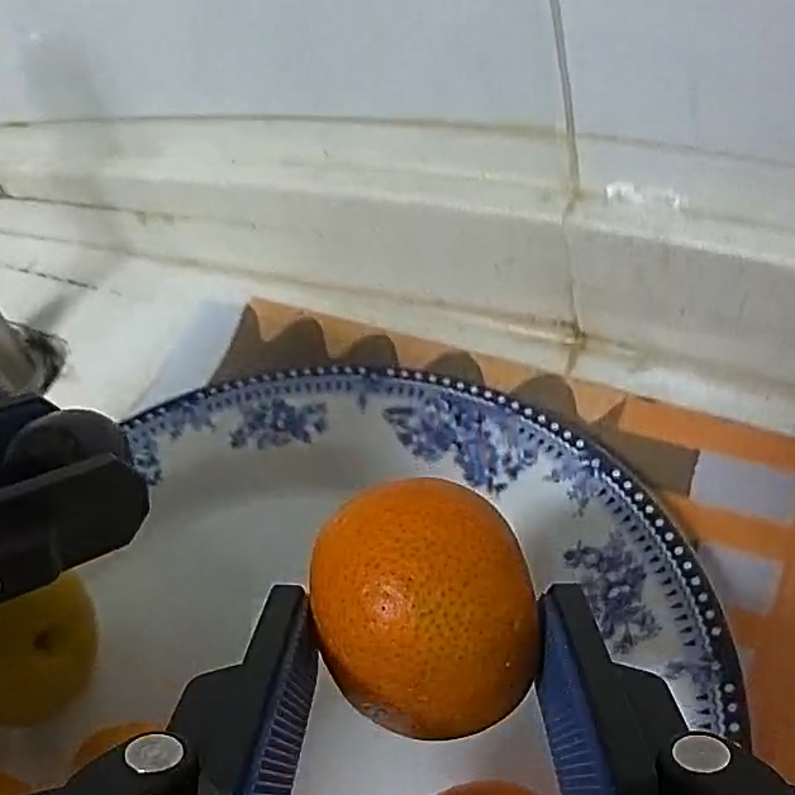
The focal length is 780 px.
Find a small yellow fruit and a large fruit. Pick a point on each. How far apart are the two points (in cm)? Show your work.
Small yellow fruit: pixel (29, 653), depth: about 15.7 cm
Large fruit: pixel (415, 579), depth: about 10.3 cm
Difference in the image plane: about 9.7 cm
Depth difference = 15.7 - 10.3 = 5.4 cm
Distance = sqrt(difference in the image plane^2 + depth difference^2) = sqrt(9.7^2 + 5.4^2) = 11.1 cm
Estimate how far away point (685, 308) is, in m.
0.21
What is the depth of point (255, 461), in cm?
21.8
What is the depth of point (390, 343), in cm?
23.9
